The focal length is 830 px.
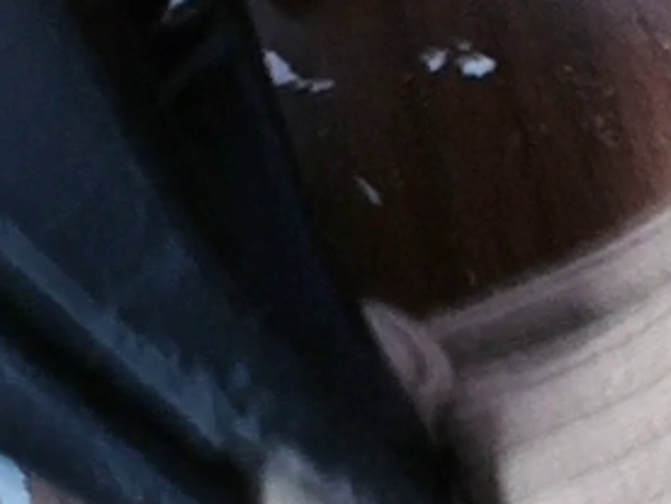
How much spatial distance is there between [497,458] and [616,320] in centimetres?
2.1

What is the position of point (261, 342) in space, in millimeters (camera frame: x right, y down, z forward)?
(-6, 7, 65)

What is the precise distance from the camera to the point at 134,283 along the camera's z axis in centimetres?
6.1

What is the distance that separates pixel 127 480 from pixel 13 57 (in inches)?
1.43

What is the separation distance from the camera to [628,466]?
8.0 centimetres

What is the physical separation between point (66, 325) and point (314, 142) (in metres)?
0.068

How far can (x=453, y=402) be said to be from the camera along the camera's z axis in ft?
0.299

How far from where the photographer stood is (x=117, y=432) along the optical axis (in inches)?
2.64

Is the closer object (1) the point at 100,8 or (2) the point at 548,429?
(1) the point at 100,8

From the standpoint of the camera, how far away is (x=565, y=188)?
10.1 centimetres

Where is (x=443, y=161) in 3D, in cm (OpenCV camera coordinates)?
(1.5, -1.2, 11.2)

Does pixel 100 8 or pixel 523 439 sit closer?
pixel 100 8

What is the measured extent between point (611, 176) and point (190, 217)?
0.185ft

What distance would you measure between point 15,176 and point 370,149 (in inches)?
2.75

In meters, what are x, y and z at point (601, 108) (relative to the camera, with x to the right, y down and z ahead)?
(0.033, -0.018, 0.099)

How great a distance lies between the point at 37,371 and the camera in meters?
0.064

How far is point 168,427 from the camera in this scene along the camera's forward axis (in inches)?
2.75

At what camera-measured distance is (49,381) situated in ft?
0.211

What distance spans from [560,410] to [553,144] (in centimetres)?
3.5

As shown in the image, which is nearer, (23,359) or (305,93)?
(23,359)

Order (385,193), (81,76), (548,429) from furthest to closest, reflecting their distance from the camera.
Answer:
(385,193), (548,429), (81,76)

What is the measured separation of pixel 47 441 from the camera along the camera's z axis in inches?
2.60

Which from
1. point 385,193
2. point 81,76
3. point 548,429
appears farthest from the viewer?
point 385,193
